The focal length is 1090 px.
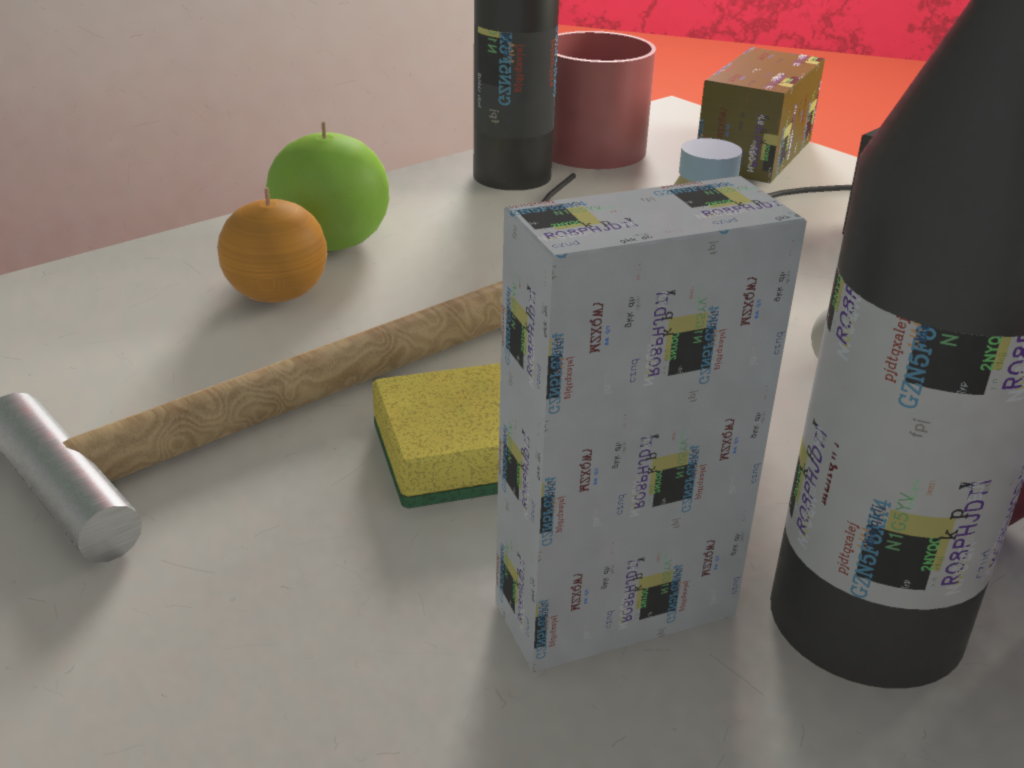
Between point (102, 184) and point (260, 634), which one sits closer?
point (260, 634)

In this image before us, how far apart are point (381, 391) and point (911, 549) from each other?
255 mm

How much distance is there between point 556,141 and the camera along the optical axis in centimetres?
85.1

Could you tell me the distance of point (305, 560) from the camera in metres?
0.456

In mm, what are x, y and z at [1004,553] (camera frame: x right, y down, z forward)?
(213, 73, 471)

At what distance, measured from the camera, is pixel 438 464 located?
1.568 feet

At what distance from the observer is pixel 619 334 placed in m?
0.339

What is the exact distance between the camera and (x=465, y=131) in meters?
1.145

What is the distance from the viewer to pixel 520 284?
0.345 metres

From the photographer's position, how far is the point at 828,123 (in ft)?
10.018

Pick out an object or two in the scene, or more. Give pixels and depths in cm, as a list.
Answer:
- box (763, 108): 80.8 cm
- hammer (209, 418): 51.0 cm

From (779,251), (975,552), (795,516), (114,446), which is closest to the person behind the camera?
(779,251)

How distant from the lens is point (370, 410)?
0.554 meters

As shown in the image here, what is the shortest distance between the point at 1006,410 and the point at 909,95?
4.02 inches

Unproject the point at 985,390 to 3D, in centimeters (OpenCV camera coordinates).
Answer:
(14.6, 0.2, 33.5)

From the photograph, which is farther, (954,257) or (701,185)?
(701,185)

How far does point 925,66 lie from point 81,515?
0.352m

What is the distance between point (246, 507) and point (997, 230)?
32.6 centimetres
